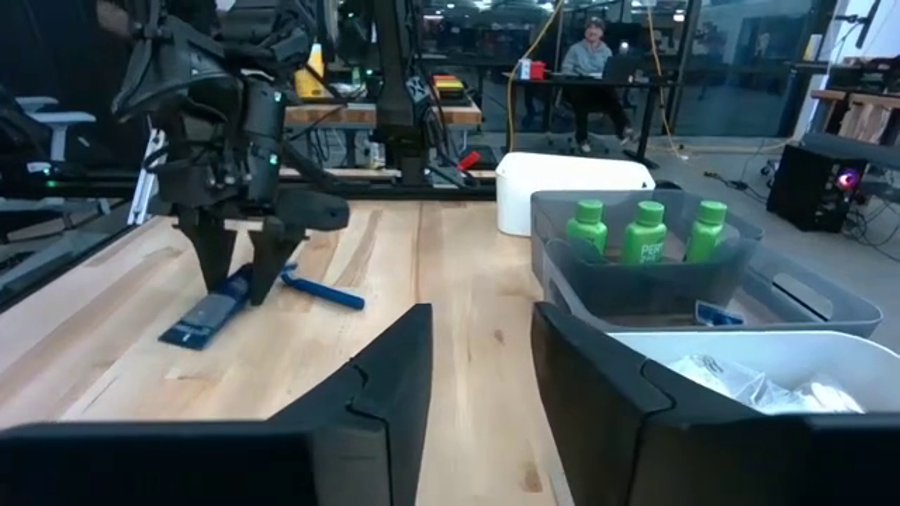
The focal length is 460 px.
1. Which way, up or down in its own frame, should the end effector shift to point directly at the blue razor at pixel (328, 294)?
Down
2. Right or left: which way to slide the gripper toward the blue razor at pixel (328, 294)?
Left
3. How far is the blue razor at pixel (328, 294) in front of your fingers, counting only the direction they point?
Approx. 305 mm
